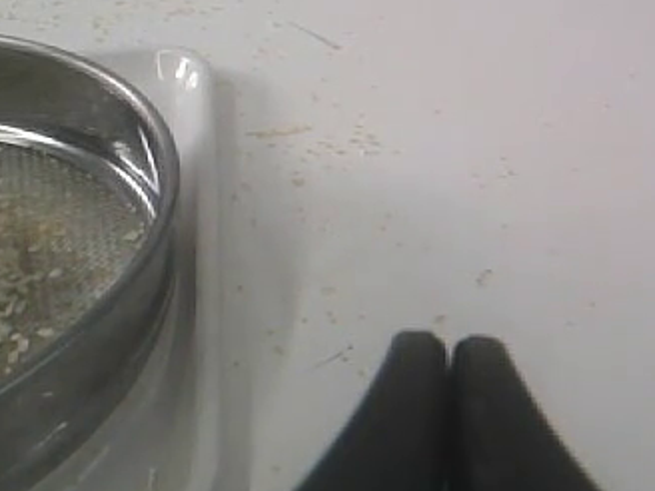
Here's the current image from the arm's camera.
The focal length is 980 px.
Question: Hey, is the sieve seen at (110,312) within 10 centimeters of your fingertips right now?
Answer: no

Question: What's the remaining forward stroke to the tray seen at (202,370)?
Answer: 17.6 centimeters

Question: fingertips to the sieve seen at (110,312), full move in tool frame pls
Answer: left 9.4 centimeters, down 7.1 centimeters, forward 14.8 centimeters

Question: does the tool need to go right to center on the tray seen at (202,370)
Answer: no

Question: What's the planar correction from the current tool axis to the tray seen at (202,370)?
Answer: left 7.8 centimeters, down 10.9 centimeters

